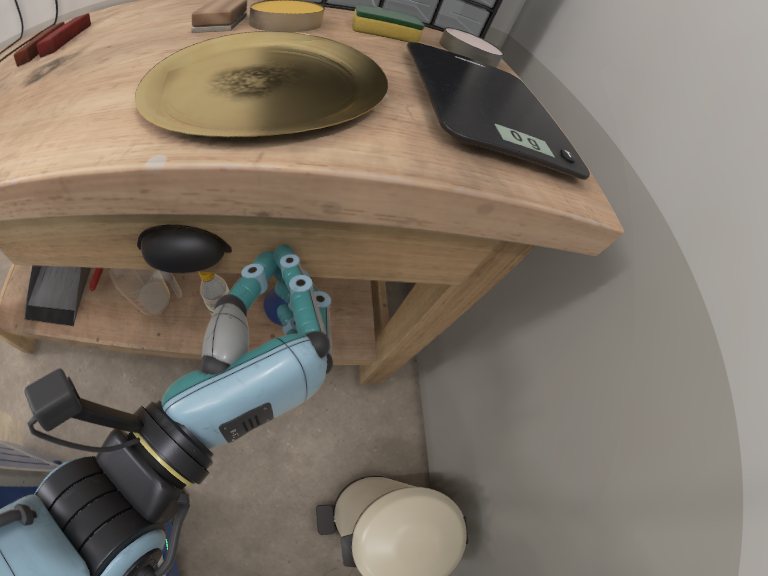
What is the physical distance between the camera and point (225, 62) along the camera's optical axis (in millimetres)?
226

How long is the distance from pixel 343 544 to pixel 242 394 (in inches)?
20.61

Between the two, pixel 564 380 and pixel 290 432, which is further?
pixel 290 432

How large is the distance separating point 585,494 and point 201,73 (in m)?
0.715

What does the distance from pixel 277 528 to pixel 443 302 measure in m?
0.823

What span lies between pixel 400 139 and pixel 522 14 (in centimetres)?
66.1

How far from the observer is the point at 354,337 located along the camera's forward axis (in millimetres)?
811

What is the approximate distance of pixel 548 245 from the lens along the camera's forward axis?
0.905 ft

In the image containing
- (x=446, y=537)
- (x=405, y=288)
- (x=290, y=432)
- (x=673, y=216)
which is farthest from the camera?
(x=405, y=288)

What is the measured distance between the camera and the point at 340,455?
0.874 metres

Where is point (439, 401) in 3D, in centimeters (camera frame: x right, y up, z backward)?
(16.3, -33.4, -89.2)

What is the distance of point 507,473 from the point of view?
1.805 ft

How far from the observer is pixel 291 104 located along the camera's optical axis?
20.9cm

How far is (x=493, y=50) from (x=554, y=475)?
27.66 inches

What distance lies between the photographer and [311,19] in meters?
0.293

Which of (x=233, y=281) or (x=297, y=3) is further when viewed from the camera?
(x=233, y=281)

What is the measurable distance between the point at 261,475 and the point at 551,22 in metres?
1.334

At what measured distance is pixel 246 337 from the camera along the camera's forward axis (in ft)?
0.669

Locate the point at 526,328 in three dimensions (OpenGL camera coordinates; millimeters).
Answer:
(267, -76, -557)

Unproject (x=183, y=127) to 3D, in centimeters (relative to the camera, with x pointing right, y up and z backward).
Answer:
(-12.7, 10.2, -15.7)

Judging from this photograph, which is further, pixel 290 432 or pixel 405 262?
pixel 290 432

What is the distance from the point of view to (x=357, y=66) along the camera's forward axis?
0.258 metres

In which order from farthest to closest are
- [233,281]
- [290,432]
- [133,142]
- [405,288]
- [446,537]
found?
[405,288]
[290,432]
[233,281]
[446,537]
[133,142]
